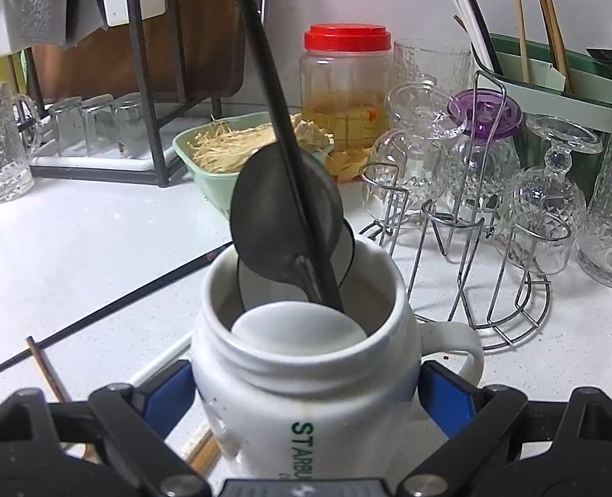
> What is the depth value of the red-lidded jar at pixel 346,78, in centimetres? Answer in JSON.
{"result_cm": 39.1}
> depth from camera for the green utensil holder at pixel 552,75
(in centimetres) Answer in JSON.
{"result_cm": 32.0}
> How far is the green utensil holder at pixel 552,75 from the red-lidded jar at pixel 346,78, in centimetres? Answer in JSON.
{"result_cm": 20.8}
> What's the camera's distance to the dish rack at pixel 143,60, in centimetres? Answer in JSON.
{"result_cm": 36.8}
